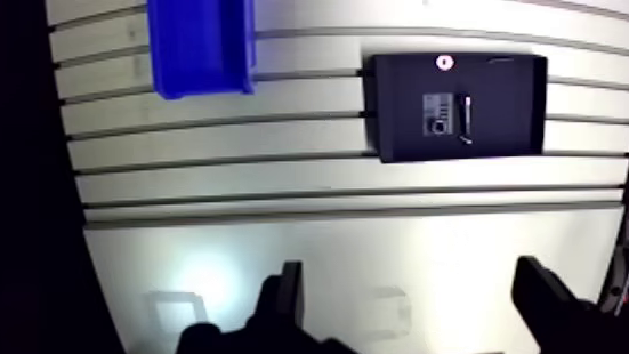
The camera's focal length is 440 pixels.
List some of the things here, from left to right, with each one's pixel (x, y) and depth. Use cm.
1. blue plastic bin: [199, 47], 46.1 cm
2. black safe box: [452, 105], 49.9 cm

